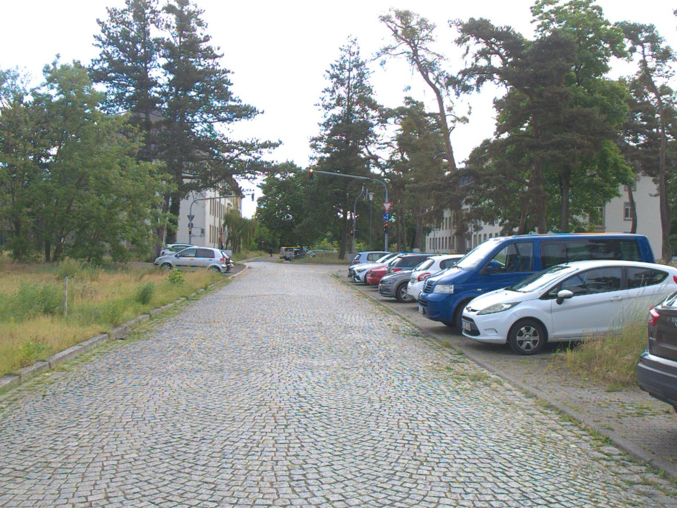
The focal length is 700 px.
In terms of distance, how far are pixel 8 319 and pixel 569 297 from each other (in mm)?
9524

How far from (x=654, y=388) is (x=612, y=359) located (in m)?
3.33

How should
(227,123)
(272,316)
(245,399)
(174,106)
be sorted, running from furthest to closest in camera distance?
(227,123) → (174,106) → (272,316) → (245,399)

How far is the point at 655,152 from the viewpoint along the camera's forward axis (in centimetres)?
7066

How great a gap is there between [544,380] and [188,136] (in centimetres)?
4922

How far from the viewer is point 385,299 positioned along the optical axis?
23738 millimetres

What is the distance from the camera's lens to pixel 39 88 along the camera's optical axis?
112ft

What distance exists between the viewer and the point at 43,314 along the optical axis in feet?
42.8

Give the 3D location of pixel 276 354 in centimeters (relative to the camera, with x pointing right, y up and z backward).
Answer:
(-92, -142, -1042)

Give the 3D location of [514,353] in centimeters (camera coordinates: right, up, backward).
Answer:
(288, -156, -1159)

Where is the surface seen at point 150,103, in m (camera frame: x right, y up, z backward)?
(-14.06, 10.76, -52.18)

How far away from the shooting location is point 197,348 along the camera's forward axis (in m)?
11.0

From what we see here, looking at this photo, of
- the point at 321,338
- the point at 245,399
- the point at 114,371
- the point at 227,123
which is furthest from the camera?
the point at 227,123

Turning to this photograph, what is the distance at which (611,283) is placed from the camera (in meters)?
12.5

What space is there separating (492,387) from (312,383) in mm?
2351

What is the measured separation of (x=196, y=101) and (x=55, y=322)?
144 ft

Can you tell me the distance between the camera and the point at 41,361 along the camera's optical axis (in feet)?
30.2

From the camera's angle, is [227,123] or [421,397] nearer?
[421,397]

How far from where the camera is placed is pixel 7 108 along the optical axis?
119 ft

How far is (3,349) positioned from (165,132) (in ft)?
154

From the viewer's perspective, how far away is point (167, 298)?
1941 centimetres

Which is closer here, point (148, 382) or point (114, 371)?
point (148, 382)
